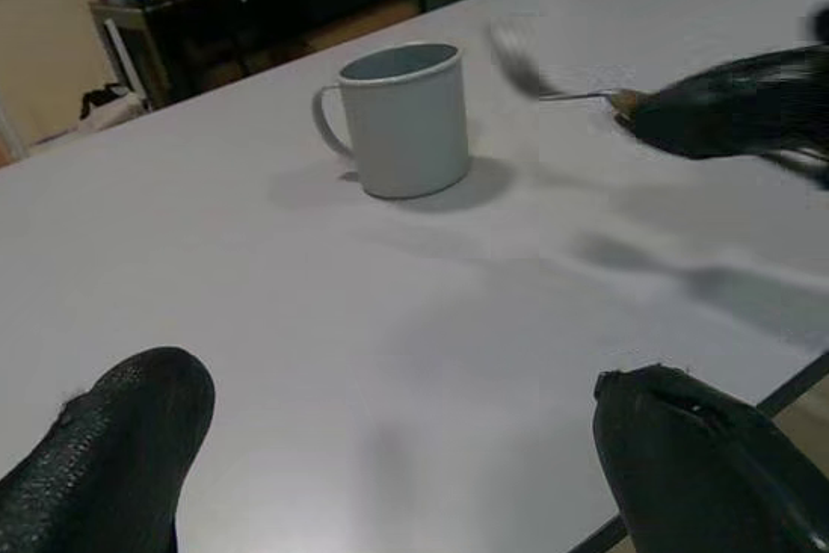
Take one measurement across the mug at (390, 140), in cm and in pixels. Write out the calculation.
Real span ~ 9.8 cm
Opposite edges: (384, 50), (395, 198)
Span in pixels = sqrt((395 - 384)**2 + (198 - 50)**2) = 148 px
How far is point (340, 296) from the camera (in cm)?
33.3
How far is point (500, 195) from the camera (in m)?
0.393
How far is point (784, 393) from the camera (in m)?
0.234
